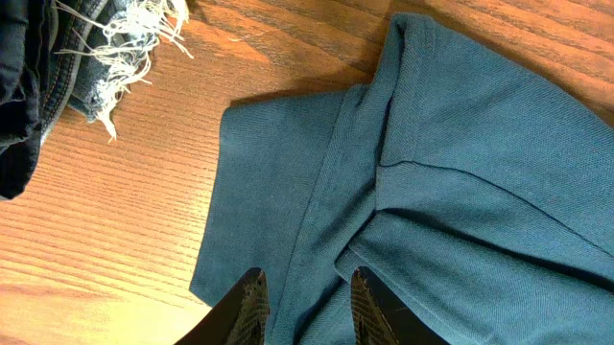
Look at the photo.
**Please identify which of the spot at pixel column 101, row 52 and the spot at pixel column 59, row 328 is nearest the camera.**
Should be the spot at pixel column 101, row 52.

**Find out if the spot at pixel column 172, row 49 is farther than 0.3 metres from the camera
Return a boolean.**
false

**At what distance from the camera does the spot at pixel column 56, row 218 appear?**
The spot at pixel column 56, row 218 sits about 0.209 metres away.

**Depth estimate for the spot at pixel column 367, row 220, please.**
0.206 metres or so.

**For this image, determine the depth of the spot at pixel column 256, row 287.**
It's 0.084 metres away.

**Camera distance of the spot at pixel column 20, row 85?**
Approximately 0.119 metres.

